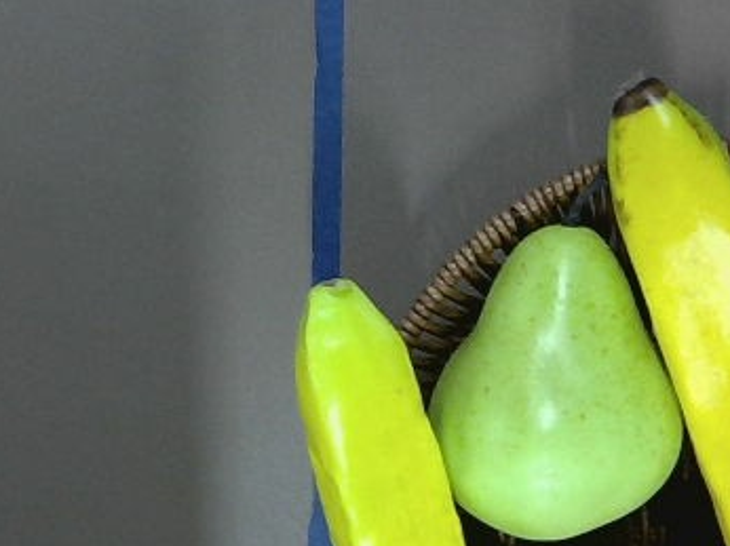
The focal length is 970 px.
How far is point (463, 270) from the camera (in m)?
0.303
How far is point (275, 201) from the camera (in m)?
0.341
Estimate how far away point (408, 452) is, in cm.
26.8
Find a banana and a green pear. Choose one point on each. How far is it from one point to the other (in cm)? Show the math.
Banana: pixel (726, 332), depth ≈ 26.9 cm
Green pear: pixel (553, 405), depth ≈ 27.2 cm
Difference in the image plane ≈ 5.2 cm
Depth difference = 27.2 - 26.9 = 0.3 cm
Distance = √(difference in the image plane² + depth difference²) = √(5.2² + 0.3²) = 5.2 cm
